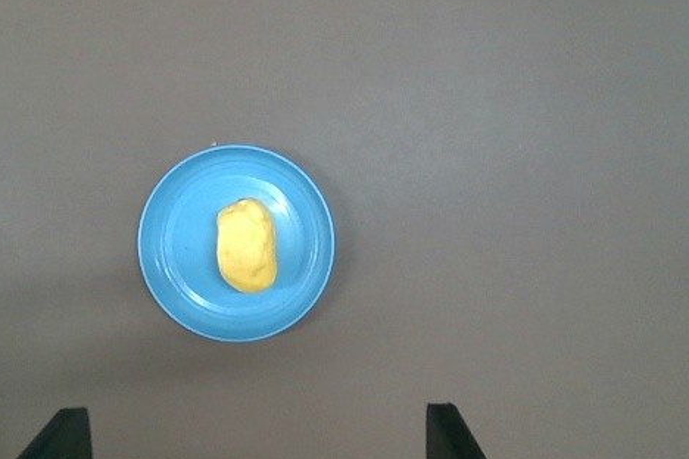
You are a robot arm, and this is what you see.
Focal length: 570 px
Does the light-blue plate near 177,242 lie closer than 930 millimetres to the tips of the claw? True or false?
true

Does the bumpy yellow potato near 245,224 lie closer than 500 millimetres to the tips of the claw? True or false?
true

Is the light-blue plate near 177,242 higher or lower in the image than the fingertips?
higher

